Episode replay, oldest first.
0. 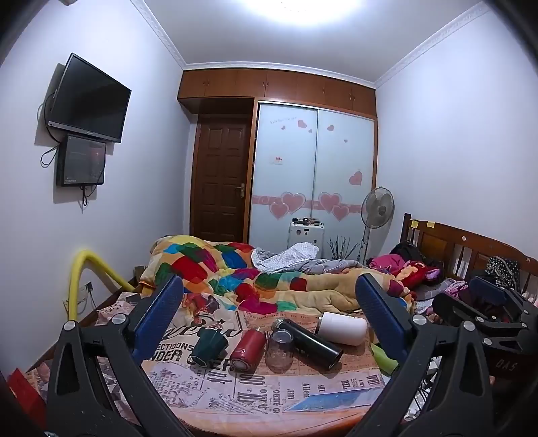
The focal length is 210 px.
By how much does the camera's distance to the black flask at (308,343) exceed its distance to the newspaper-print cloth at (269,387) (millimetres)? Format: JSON {"value_mm": 91}
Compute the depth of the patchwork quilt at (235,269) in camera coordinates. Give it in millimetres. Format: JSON {"value_mm": 1160}
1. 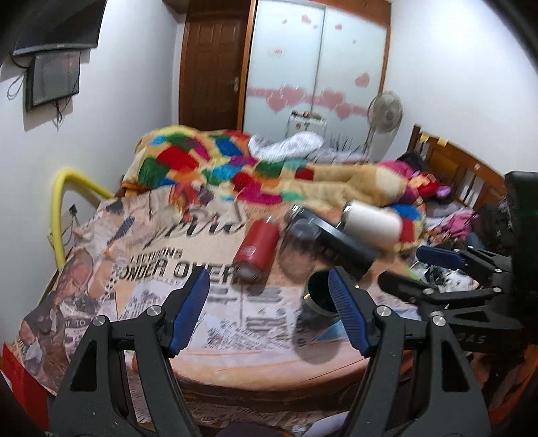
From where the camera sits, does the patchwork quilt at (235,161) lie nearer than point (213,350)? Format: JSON {"value": false}
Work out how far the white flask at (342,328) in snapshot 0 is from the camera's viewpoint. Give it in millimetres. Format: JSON {"value_mm": 474}
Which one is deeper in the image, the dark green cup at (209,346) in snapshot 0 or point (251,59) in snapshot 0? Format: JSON {"value": "point (251,59) in snapshot 0"}
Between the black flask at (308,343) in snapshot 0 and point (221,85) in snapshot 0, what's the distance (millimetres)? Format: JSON {"value_mm": 2701}
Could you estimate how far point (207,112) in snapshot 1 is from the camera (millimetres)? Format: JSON {"value_mm": 2512}
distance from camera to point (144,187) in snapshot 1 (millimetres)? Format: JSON {"value_mm": 715}
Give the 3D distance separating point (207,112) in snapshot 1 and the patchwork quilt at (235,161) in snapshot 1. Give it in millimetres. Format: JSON {"value_mm": 2082}
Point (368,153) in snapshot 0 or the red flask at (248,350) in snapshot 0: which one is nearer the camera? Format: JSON {"value": "red flask at (248,350) in snapshot 0"}
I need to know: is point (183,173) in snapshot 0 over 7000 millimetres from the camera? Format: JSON {"value": false}
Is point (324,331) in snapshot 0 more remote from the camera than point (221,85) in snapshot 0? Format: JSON {"value": false}
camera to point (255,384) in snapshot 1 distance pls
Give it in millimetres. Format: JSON {"value_mm": 212}
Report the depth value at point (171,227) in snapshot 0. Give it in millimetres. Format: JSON {"value_mm": 2601}
